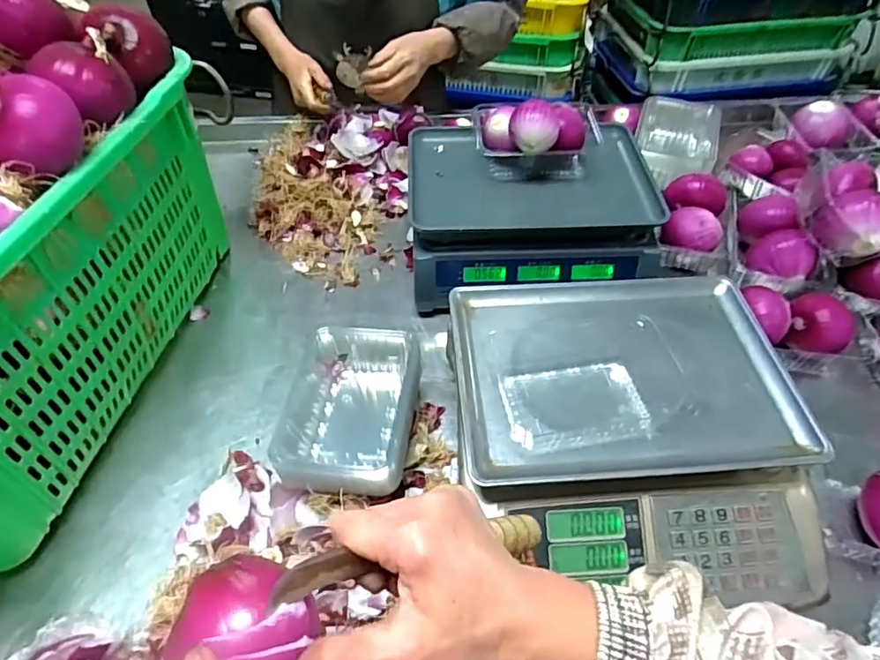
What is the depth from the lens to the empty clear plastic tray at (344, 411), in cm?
62.0
